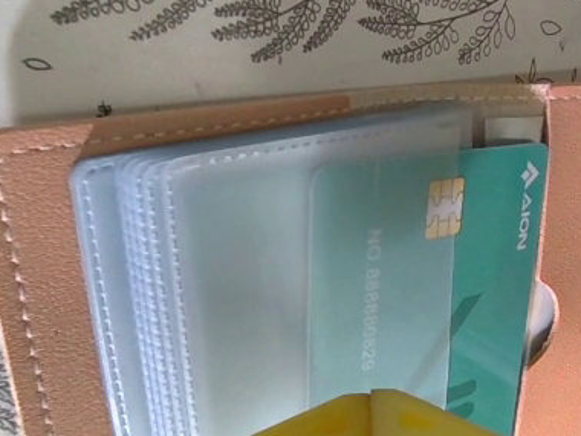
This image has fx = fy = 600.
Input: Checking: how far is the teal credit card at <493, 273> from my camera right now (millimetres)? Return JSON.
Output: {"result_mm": 116}
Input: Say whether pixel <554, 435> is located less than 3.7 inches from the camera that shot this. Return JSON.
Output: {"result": false}
